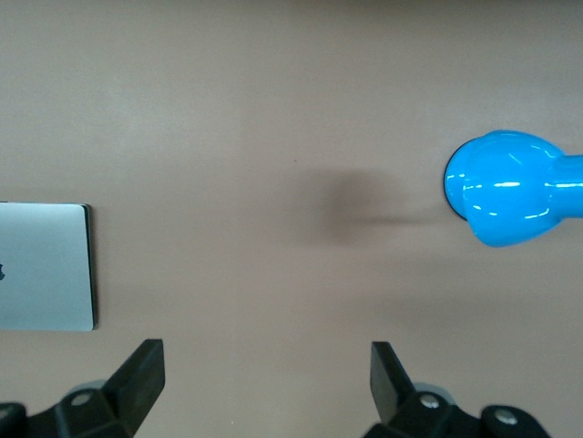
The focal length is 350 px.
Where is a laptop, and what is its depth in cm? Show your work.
Pixel: (47, 294)
Endpoints: (47, 203), (47, 329)
Size in the image = 329 - 203 = 126 px
Actual size ≈ 21.0 cm
Distance from the camera = focal length · actual size / size in the image = 350 · 21.0 / 126 = 58.3 cm
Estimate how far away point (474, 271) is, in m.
0.585
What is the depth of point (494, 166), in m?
0.339
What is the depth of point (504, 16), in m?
0.534
